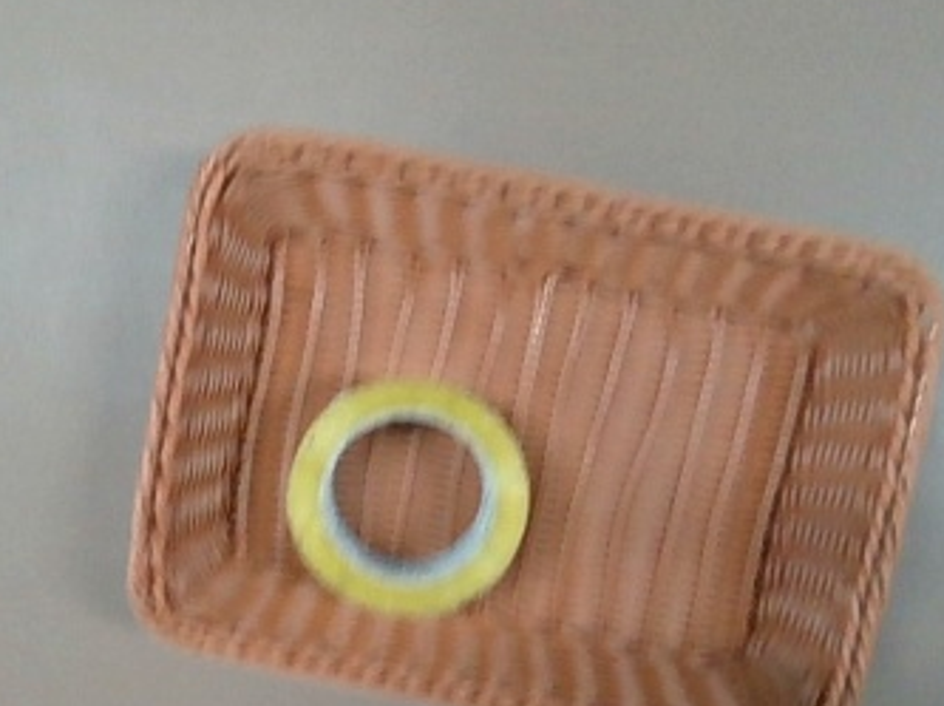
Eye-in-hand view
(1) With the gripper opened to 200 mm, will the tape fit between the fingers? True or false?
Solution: True
